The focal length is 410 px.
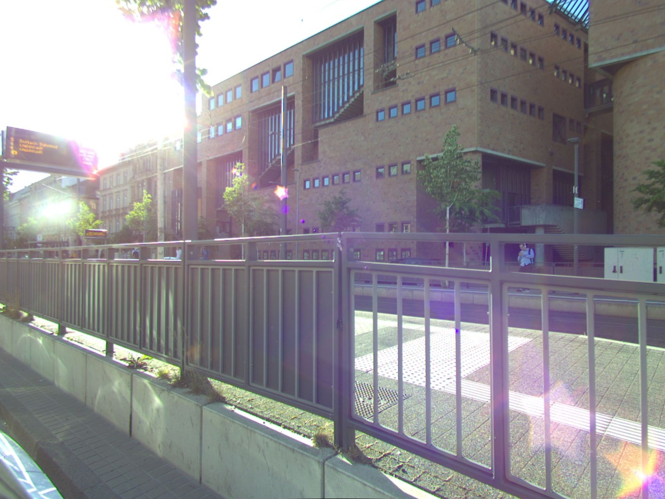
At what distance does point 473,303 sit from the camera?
11637 mm

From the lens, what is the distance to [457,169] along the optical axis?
14.3 metres

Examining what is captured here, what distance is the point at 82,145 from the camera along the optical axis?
29.9ft

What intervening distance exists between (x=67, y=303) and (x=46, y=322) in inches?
53.3

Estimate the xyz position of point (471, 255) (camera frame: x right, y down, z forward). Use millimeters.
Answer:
(9350, 374, 27539)

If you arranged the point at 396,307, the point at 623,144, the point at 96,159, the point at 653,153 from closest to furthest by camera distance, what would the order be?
the point at 96,159 < the point at 396,307 < the point at 653,153 < the point at 623,144

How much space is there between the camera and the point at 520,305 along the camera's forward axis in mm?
10730

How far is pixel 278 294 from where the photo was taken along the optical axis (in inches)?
637

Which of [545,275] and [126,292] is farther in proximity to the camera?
[545,275]

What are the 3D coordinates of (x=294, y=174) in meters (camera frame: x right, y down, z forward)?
(-3.51, -6.86, 39.33)

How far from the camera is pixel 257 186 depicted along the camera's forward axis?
45.5m

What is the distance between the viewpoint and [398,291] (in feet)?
43.8

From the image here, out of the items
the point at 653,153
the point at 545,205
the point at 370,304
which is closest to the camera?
the point at 370,304

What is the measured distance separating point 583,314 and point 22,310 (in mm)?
10845

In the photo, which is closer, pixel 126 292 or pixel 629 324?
pixel 126 292

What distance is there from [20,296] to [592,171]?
4234cm

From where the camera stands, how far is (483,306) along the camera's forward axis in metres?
11.4

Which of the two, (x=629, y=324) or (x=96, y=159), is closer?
(x=629, y=324)

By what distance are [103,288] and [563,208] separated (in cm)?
3224

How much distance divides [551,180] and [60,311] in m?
34.8

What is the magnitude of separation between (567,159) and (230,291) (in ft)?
99.9

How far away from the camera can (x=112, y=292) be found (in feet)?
12.4

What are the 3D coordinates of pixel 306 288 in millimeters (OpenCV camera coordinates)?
(-1010, 1490, 16210)
